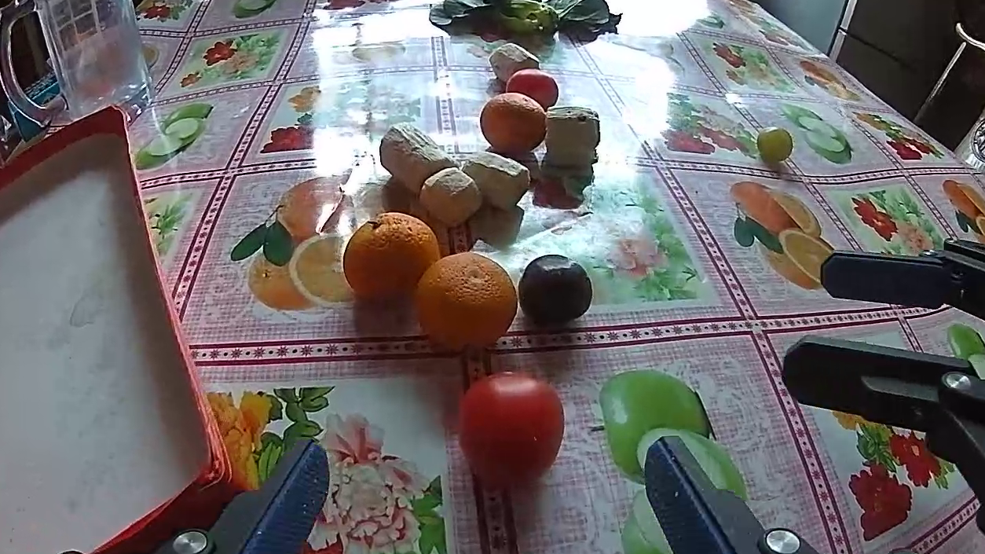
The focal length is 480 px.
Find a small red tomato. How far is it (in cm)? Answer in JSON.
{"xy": [510, 427], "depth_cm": 12.8}
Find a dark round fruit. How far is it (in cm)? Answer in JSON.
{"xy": [554, 288], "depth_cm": 17.2}
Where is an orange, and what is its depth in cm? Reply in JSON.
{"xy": [467, 299], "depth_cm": 15.6}
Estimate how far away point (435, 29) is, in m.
0.378
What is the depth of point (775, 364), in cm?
17.9
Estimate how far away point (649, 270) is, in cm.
20.7
